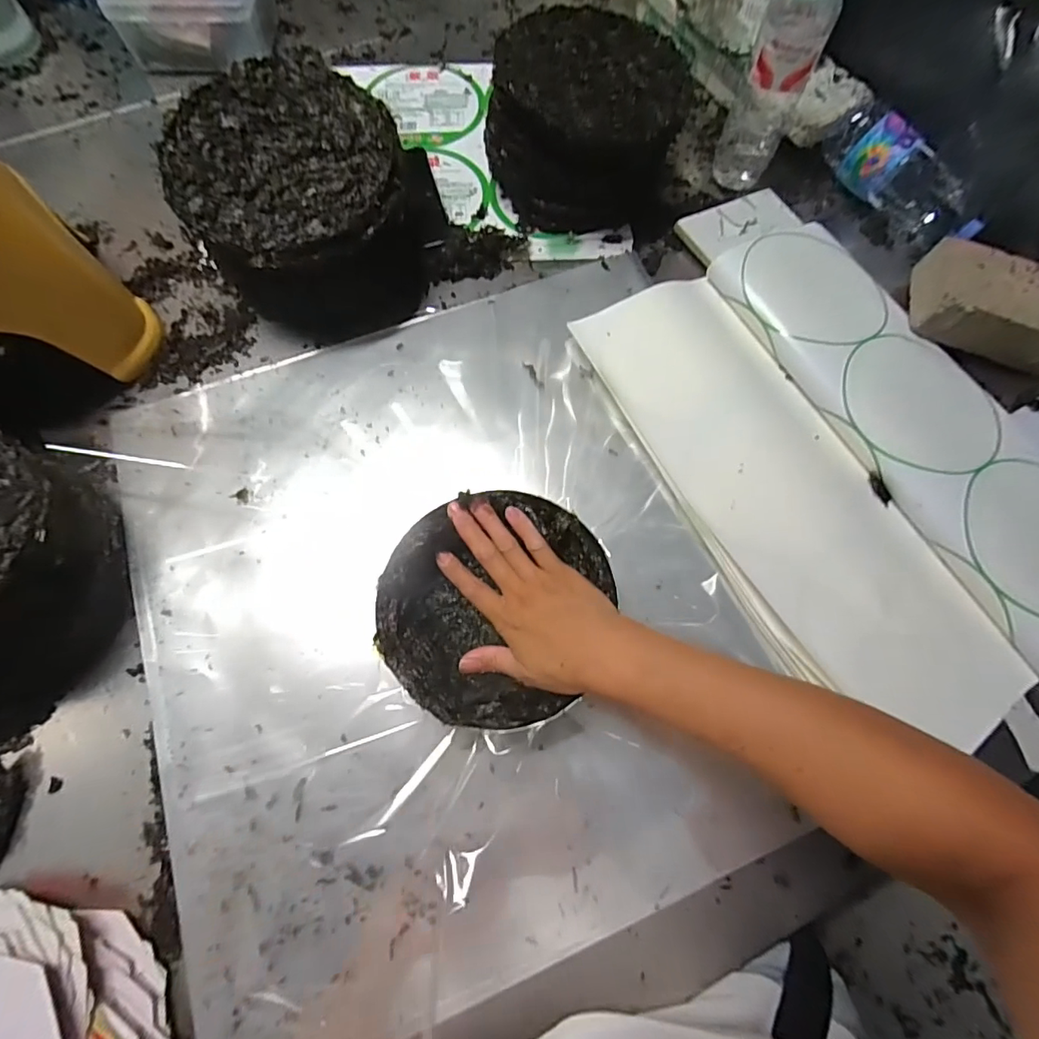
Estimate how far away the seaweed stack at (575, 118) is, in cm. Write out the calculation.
Opposite edges: (585, 6), (585, 233)
True size ≈ 25.1 cm
Size in the image = 233 - 6 = 227 px
Focal length ≈ 510 px
Depth = focal length · true size / size in the image = 510 · 25.1 / 227 = 56.4 cm
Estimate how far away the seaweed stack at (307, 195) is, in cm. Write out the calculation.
Opposite edges: (235, 64), (371, 333)
True size ≈ 29.8 cm
Size in the image = √((371 - 235)² + (333 - 64)²) = 301 px
Depth = focal length · true size / size in the image = 510 · 29.8 / 301 = 50.5 cm
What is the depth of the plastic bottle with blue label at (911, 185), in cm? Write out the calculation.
Opposite edges: (849, 113), (971, 238)
True size ≈ 19.6 cm
Size in the image = √((971 - 849)² + (238 - 113)²) = 175 px
Depth = focal length · true size / size in the image = 510 · 19.6 / 175 = 57.1 cm
